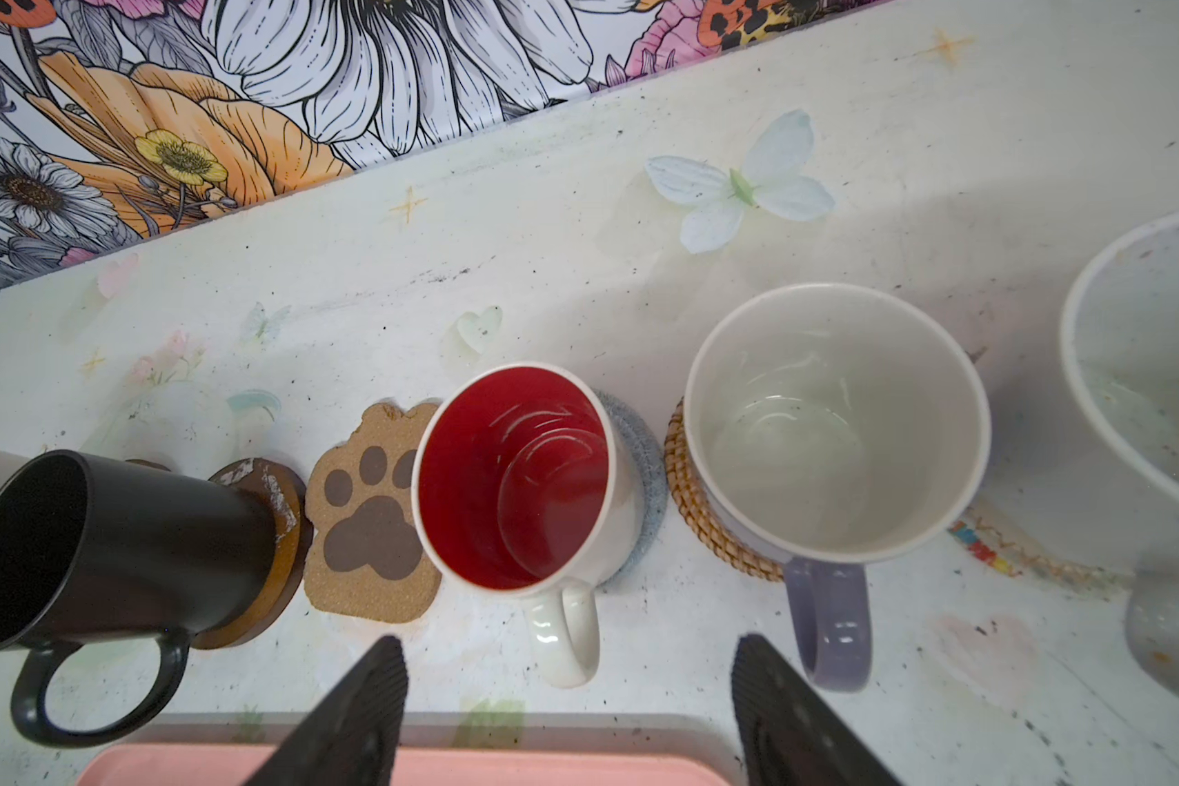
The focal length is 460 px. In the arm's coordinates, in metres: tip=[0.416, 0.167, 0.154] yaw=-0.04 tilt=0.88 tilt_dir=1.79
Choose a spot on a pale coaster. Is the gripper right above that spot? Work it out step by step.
Pale coaster: at (1017, 557)
Spot straight below the gripper: (658, 618)
Error right in the image: about 0.148 m
Error up in the image: about 0.025 m
Image right, in the arm's axes = (cos(yaw), sin(yaw)) = (cos(-0.04), sin(-0.04)) = (0.999, -0.040)
Image up, in the arm's axes = (-sin(yaw), cos(yaw)) = (0.040, 0.999)
Move = error right * image right + error up * image up = 0.148 * (0.999, -0.040) + 0.025 * (0.040, 0.999) = (0.149, 0.019) m
Goal = tip + move = (0.416, 0.167) + (0.149, 0.019) = (0.565, 0.186) m
Length of the move = sqrt(0.149^2 + 0.019^2) = 0.150 m
Lined up (within 0.02 m)? 0.150 >= 0.02, so no
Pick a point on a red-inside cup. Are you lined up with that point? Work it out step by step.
Red-inside cup: at (514, 474)
Spot straight below the gripper: (658, 618)
Error right in the image: about -0.072 m
Error up in the image: about 0.065 m
Image right, in the arm's axes = (cos(yaw), sin(yaw)) = (cos(-0.04), sin(-0.04)) = (0.999, -0.040)
Image up, in the arm's axes = (-sin(yaw), cos(yaw)) = (0.040, 0.999)
Move = error right * image right + error up * image up = -0.072 * (0.999, -0.040) + 0.065 * (0.040, 0.999) = (-0.069, 0.068) m
Goal = tip + move = (0.416, 0.167) + (-0.069, 0.068) = (0.347, 0.235) m
Length of the move = sqrt((-0.069)^2 + 0.068^2) = 0.097 m
Lined up (within 0.02 m)? 0.097 >= 0.02, so no
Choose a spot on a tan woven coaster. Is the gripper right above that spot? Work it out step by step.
Tan woven coaster: at (694, 517)
Spot straight below the gripper: (658, 618)
Error right in the image: about 0.021 m
Error up in the image: about 0.043 m
Image right, in the arm's axes = (cos(yaw), sin(yaw)) = (cos(-0.04), sin(-0.04)) = (0.999, -0.040)
Image up, in the arm's axes = (-sin(yaw), cos(yaw)) = (0.040, 0.999)
Move = error right * image right + error up * image up = 0.021 * (0.999, -0.040) + 0.043 * (0.040, 0.999) = (0.023, 0.042) m
Goal = tip + move = (0.416, 0.167) + (0.023, 0.042) = (0.439, 0.209) m
Length of the move = sqrt(0.023^2 + 0.042^2) = 0.048 m
Lined up (within 0.02 m)? 0.048 >= 0.02, so no
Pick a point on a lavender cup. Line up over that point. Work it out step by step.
Lavender cup: at (830, 417)
Spot straight below the gripper: (658, 618)
Error right in the image: about 0.088 m
Error up in the image: about 0.083 m
Image right, in the arm's axes = (cos(yaw), sin(yaw)) = (cos(-0.04), sin(-0.04)) = (0.999, -0.040)
Image up, in the arm's axes = (-sin(yaw), cos(yaw)) = (0.040, 0.999)
Move = error right * image right + error up * image up = 0.088 * (0.999, -0.040) + 0.083 * (0.040, 0.999) = (0.091, 0.079) m
Goal = tip + move = (0.416, 0.167) + (0.091, 0.079) = (0.507, 0.246) m
Length of the move = sqrt(0.091^2 + 0.079^2) = 0.121 m
Lined up to begin with (within 0.02 m)? 0.121 >= 0.02, so no
